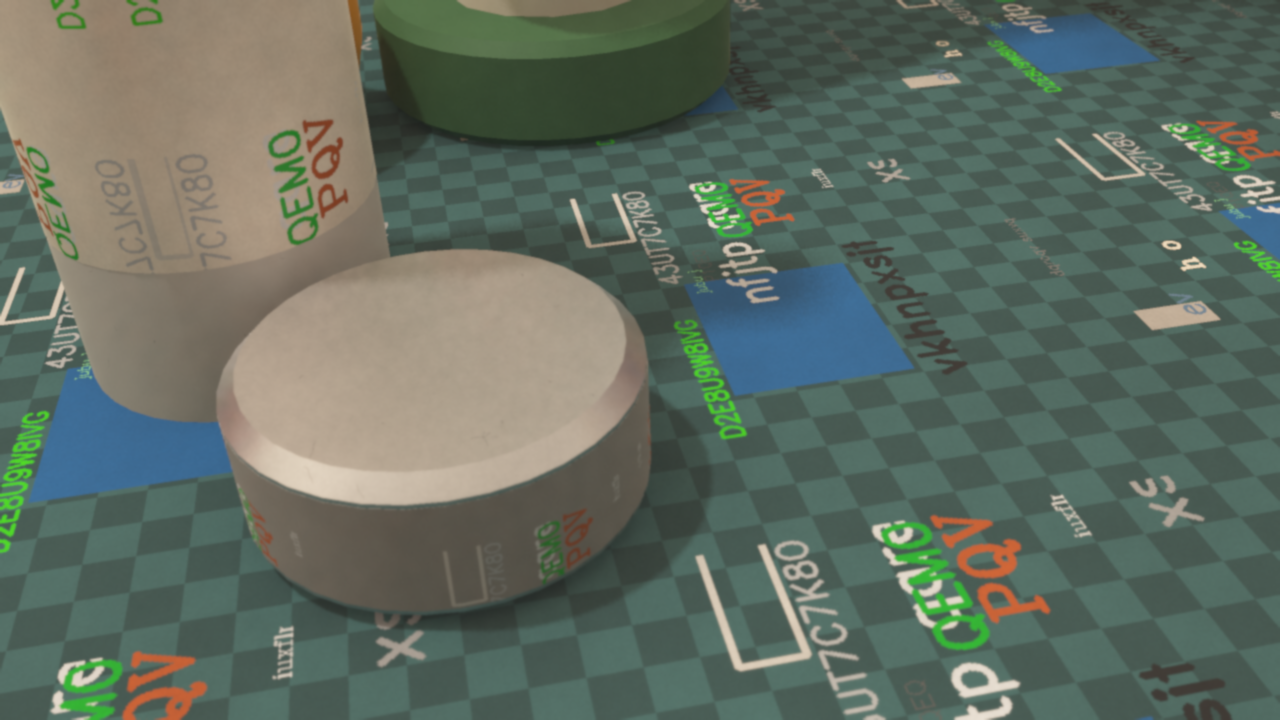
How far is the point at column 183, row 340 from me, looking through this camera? Around 27.4 centimetres
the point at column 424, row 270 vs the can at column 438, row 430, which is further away The point at column 424, row 270
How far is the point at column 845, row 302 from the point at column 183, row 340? Around 16.0 centimetres
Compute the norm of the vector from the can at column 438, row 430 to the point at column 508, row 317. Around 3.8 centimetres
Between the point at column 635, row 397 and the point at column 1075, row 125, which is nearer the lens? The point at column 635, row 397
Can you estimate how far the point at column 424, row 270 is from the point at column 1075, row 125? Around 23.6 centimetres
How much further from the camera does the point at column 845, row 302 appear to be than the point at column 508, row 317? Around 6.5 centimetres
